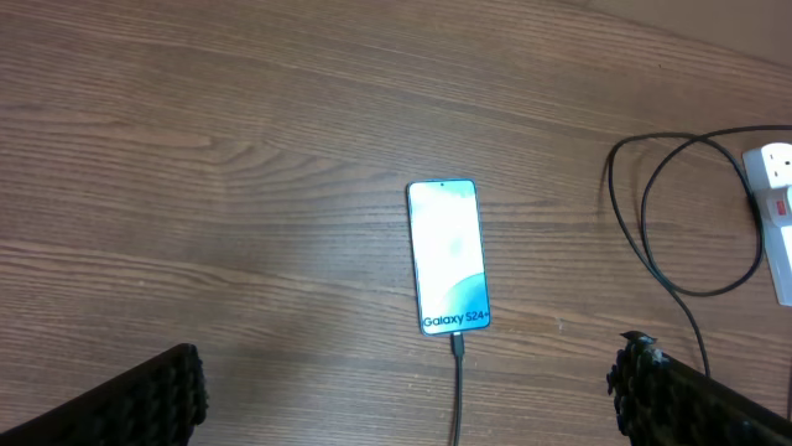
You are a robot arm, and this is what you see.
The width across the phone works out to 3.0in.
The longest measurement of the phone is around 6.2in.
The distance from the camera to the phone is 16.6in.
